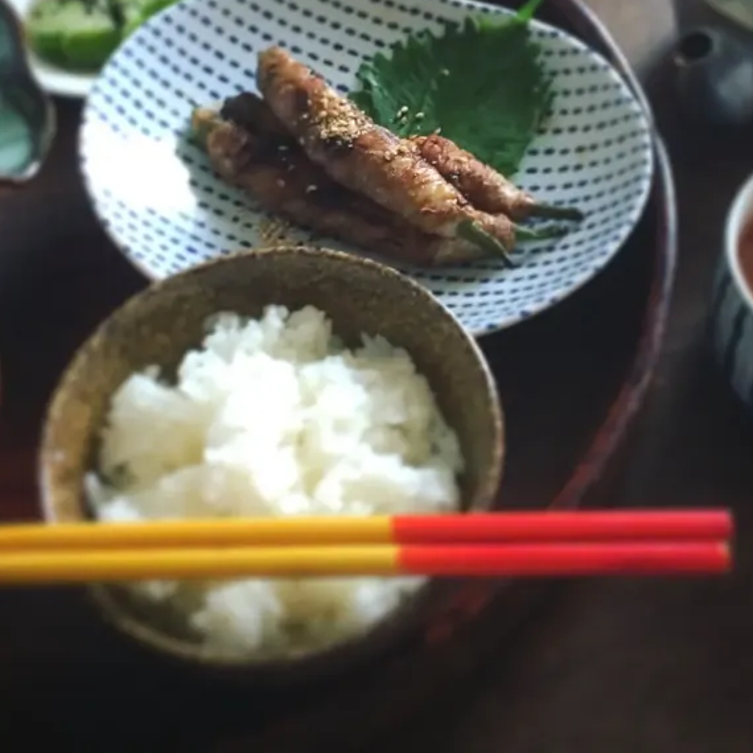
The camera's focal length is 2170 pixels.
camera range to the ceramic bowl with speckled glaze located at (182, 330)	23.2in.
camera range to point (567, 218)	22.8in.
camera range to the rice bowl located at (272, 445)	23.0in.
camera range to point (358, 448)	23.0in.
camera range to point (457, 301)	22.5in.
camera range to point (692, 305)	27.4in.
